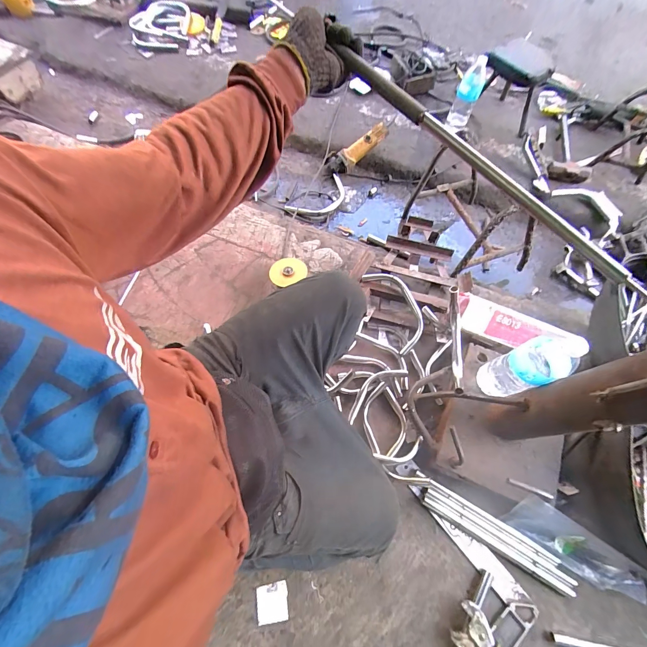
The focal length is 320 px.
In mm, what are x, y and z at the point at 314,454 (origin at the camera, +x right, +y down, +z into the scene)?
(-15, 220, 549)

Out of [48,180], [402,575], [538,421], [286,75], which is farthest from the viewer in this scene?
[402,575]

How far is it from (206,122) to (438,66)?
1.678m

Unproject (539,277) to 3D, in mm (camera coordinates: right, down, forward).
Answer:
(745, -158, 1121)

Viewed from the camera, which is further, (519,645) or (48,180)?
(519,645)

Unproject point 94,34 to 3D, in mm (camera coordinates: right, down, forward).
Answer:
(-999, -1263, 1407)

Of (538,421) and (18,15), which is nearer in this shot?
(538,421)

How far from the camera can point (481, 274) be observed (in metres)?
1.142

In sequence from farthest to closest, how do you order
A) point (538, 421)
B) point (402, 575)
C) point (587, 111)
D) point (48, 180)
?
point (587, 111), point (402, 575), point (538, 421), point (48, 180)

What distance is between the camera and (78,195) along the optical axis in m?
0.240

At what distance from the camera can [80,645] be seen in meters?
0.124

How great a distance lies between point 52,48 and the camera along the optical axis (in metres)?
1.431

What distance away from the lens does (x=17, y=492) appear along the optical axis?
11.0 cm

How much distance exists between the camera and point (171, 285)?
89.9 cm

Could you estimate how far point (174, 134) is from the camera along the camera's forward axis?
1.114ft

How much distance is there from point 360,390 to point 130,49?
1.736m

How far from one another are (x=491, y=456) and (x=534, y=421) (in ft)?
0.473

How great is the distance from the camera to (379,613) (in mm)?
616

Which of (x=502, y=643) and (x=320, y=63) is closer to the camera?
(x=320, y=63)

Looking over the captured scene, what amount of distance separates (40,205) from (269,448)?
1.134ft

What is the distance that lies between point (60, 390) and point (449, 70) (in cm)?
188.6

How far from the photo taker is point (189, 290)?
34.93 inches

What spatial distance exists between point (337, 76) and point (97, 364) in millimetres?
452
